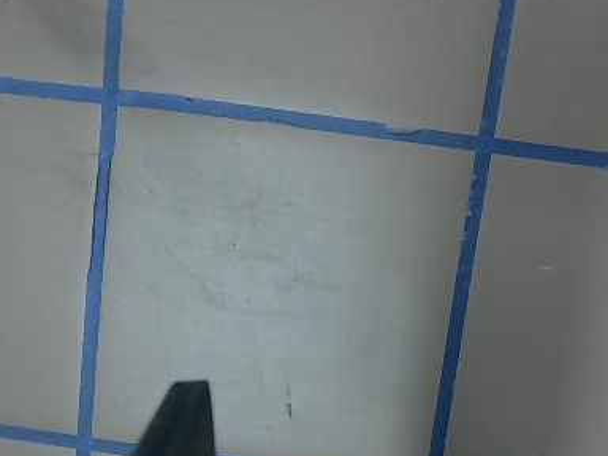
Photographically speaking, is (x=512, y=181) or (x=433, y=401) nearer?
(x=512, y=181)

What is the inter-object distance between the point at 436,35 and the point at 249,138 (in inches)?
5.26

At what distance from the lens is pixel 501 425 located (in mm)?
487

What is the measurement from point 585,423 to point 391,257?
0.562 feet

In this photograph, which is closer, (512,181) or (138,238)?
(512,181)

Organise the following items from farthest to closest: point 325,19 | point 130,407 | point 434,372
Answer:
point 130,407 → point 434,372 → point 325,19

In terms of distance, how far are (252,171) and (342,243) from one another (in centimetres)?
7.4

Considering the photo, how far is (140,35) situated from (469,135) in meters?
0.215

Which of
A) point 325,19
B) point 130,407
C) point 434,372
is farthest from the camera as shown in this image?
point 130,407

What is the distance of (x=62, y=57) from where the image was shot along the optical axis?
482mm

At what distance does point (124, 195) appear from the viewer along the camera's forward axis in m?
0.493

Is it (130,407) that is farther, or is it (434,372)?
(130,407)

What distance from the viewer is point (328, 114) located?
46.6cm

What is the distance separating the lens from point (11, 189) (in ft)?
1.647

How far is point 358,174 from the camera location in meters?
0.470

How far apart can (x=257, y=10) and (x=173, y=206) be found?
0.446 ft

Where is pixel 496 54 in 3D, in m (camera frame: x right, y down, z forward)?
(0.118, -0.107, 0.445)

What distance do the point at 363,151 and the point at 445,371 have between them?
15.5cm

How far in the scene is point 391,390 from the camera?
0.493 metres

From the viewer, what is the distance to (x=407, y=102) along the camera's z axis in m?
0.458

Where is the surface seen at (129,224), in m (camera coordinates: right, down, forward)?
(-0.113, -0.003, 0.496)

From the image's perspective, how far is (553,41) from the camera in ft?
1.441

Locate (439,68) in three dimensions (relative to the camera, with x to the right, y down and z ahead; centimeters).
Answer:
(8.4, -9.9, 45.2)
